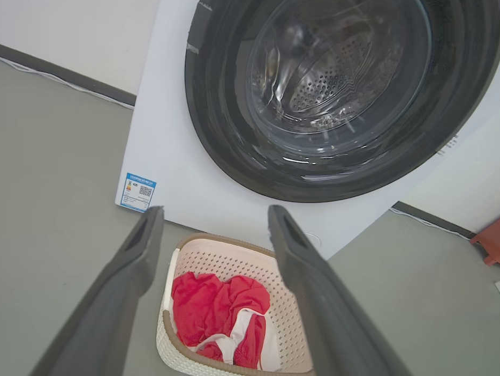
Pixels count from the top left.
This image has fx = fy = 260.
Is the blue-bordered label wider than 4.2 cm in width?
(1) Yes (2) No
(1)

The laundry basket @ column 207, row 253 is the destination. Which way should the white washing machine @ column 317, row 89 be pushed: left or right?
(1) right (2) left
(2)

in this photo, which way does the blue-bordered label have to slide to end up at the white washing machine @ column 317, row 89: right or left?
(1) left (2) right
(2)

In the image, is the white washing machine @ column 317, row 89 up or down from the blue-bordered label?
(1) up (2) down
(1)

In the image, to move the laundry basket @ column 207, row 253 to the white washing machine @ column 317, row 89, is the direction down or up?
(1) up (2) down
(1)

